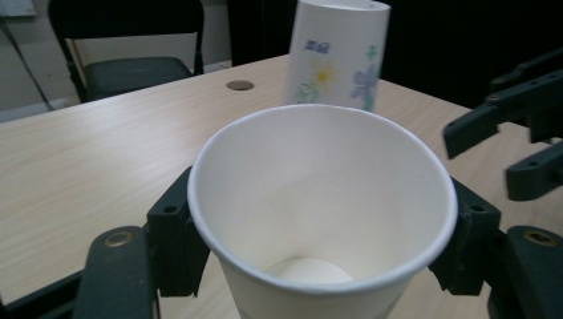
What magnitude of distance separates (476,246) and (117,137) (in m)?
0.383

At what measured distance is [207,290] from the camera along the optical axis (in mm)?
207

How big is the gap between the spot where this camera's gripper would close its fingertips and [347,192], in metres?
0.019

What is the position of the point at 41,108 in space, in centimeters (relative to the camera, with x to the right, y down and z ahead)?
(-101.2, -21.7, 120.5)

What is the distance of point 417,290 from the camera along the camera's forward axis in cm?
21.7

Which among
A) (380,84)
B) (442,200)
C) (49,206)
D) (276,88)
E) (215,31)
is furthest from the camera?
(215,31)

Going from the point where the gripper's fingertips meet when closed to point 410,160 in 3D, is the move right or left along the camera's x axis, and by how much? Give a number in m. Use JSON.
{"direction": "right", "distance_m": 0.027}

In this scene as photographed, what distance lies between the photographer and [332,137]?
0.097 meters

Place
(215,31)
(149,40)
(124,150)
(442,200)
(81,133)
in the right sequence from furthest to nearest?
1. (215,31)
2. (149,40)
3. (81,133)
4. (124,150)
5. (442,200)

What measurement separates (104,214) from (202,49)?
1608 millimetres

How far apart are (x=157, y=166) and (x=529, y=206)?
1.313 ft

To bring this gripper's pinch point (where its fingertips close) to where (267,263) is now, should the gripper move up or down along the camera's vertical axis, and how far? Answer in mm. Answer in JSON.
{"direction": "down", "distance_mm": 37}

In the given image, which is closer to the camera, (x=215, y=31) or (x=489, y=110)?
(x=489, y=110)

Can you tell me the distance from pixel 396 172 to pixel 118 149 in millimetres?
335

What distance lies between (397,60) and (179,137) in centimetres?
80.6

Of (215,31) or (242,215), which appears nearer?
(242,215)

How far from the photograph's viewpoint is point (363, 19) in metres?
0.153

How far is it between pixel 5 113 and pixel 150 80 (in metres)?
0.627

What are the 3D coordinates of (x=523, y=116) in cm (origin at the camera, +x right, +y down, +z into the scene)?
(16.4, -3.0, 19.4)

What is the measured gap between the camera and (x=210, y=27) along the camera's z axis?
1.633m

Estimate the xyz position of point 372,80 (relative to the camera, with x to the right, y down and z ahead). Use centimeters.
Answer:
(5.5, -4.8, 17.4)

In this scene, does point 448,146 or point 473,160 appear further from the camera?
point 473,160

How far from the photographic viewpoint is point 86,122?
37.6 cm

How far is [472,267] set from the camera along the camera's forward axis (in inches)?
2.72

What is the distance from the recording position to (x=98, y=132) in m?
0.360

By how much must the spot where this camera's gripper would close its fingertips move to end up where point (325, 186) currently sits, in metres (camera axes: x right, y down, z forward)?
(0.006, 0.002, -0.009)

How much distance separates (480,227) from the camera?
65 mm
